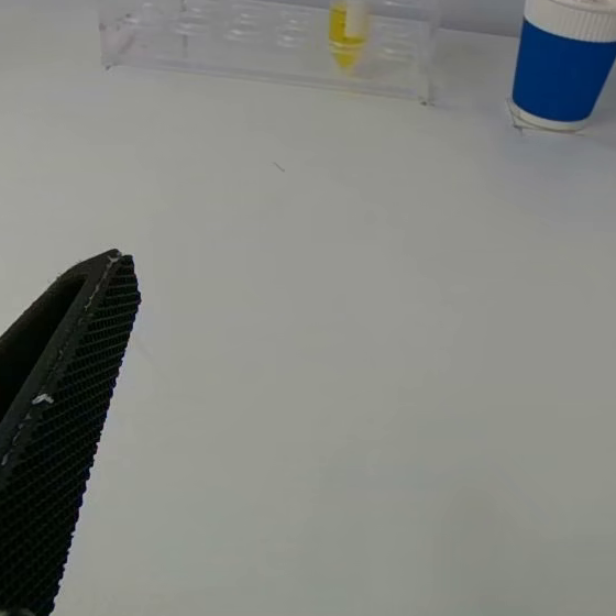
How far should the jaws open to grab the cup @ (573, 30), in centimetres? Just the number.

6.3

